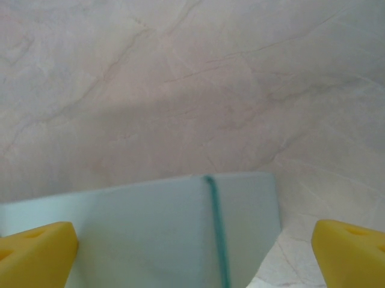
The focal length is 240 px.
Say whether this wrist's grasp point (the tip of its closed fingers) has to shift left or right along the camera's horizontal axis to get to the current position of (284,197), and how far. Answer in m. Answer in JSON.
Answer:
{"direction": "right", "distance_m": 0.062}

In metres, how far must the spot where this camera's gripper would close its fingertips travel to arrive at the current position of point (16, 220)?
0.095

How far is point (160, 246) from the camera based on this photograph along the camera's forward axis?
80mm

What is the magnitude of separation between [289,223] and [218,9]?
0.172 m

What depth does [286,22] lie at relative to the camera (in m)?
0.164

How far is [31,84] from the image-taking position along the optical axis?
31.9 centimetres

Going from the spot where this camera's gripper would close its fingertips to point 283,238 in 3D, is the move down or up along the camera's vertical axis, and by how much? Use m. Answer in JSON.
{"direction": "down", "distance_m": 0.027}

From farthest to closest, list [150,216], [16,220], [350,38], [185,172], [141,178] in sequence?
[141,178], [185,172], [350,38], [16,220], [150,216]

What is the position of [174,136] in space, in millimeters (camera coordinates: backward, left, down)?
(-203, 13, -7)

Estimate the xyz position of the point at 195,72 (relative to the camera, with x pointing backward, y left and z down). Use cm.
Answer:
(-19.7, -0.5, -6.0)

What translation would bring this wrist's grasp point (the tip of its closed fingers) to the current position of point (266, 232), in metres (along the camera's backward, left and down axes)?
(-0.043, -0.043, 0.016)

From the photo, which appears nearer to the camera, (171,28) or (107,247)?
(107,247)

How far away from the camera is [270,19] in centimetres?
17.0

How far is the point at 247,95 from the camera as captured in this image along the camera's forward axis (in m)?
0.174

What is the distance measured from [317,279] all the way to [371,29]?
157 mm

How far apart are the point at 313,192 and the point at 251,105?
0.071 m

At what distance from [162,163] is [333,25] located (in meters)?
0.160

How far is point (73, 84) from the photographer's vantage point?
10.77 inches

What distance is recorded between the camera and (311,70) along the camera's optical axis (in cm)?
15.5

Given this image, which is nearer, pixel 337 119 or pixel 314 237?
pixel 314 237

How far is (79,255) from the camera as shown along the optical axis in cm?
9.5

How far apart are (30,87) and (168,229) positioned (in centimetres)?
33.6

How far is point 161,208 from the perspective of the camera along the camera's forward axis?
0.271 ft

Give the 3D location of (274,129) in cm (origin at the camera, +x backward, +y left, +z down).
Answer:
(-16.4, -5.9, -1.1)

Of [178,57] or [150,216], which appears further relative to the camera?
[178,57]

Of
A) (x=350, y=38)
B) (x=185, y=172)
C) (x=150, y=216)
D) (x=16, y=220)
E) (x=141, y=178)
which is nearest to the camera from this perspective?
(x=150, y=216)

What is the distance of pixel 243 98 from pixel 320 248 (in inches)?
4.53
